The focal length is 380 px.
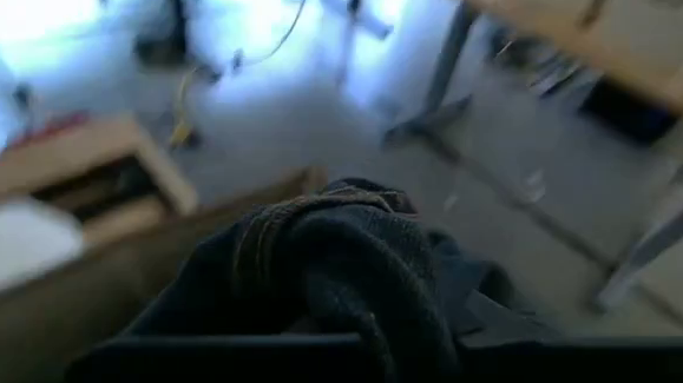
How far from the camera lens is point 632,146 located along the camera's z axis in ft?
7.80

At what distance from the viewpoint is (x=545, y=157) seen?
2.14 metres

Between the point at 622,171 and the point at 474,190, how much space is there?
3.406 feet

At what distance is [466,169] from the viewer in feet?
6.40

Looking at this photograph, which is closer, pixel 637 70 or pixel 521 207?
pixel 637 70

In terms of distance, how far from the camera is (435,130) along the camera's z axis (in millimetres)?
2145

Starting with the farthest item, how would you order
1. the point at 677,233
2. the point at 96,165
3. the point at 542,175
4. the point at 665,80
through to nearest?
the point at 542,175 > the point at 677,233 > the point at 665,80 > the point at 96,165

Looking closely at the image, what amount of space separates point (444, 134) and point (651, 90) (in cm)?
114.4

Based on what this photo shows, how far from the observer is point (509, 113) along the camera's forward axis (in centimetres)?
239.8

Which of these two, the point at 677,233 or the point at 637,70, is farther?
the point at 677,233

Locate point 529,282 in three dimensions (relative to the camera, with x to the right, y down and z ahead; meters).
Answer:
(0.755, 0.365, 1.513)

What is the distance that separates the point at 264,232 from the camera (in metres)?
0.09

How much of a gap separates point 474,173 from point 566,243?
528 millimetres

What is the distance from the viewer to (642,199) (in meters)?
2.01

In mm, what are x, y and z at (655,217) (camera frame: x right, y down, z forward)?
(1627, 135, 1927)

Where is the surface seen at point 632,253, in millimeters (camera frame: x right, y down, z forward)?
(1268, 272, 1620)

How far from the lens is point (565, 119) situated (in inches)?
97.27

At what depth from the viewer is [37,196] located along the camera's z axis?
0.48 metres

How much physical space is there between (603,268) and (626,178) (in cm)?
80.1

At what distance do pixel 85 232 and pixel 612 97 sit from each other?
3.00 metres

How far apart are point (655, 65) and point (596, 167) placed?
1.19 metres

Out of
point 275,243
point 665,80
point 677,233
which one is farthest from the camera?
point 677,233

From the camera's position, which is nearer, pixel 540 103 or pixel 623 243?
pixel 623 243
